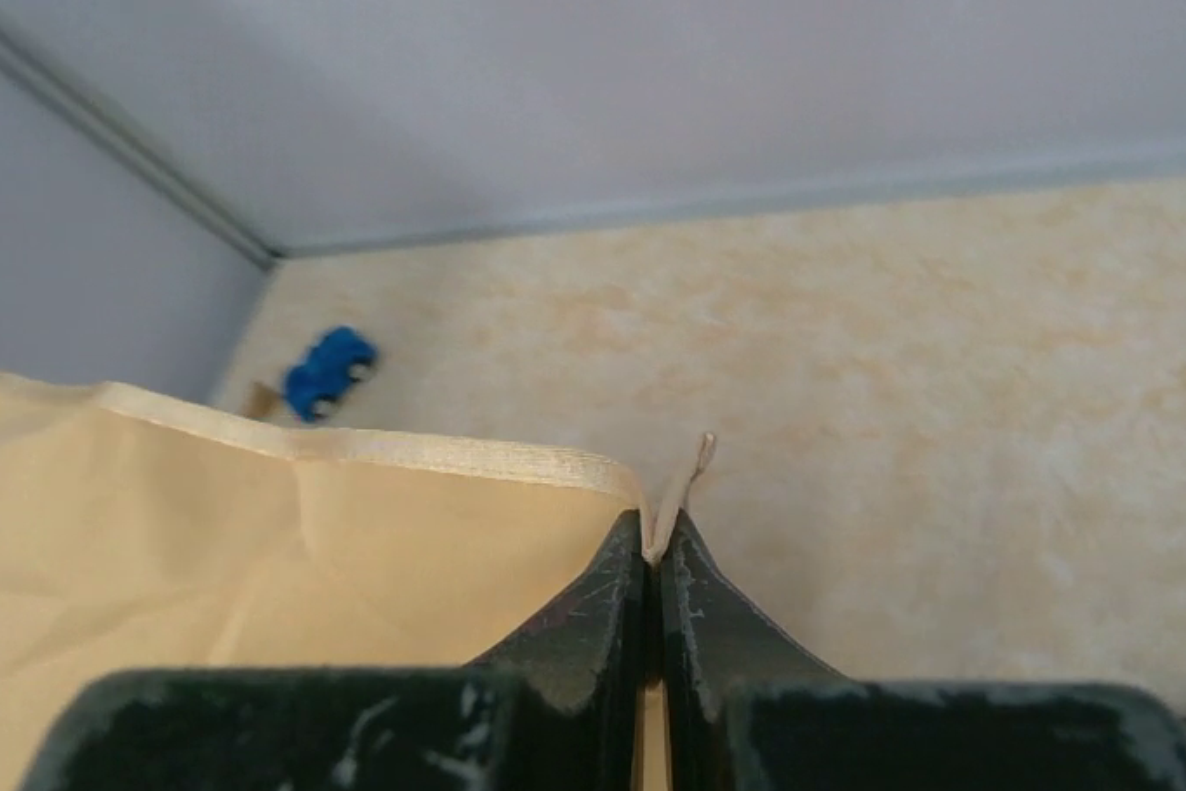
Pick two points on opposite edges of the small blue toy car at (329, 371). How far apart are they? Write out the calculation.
Real span ≈ 9.4 cm
Edge pixels: (293, 409), (364, 337)
Span in the image = sqrt((364 - 293)^2 + (409 - 337)^2) = 101 px
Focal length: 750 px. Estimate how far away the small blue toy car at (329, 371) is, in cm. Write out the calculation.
Distance from the camera = focal length * real span / span in the image = 750 * 9.4 / 101 = 69.8 cm
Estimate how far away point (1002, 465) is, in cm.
47.5
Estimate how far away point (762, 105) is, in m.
0.577
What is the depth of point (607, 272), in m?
0.676
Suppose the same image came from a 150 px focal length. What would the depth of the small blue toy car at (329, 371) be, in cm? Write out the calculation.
Distance from the camera = focal length * real span / span in the image = 150 * 9.4 / 101 = 14.0 cm
